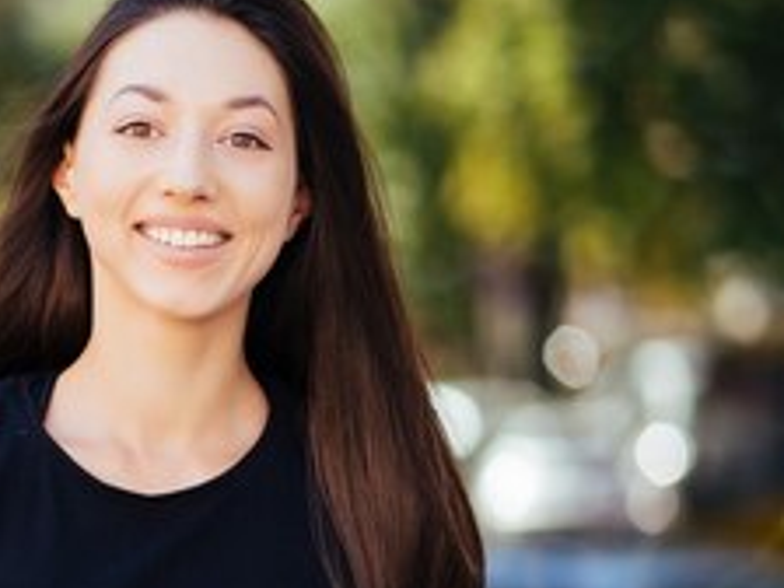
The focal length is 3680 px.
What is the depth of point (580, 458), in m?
6.38
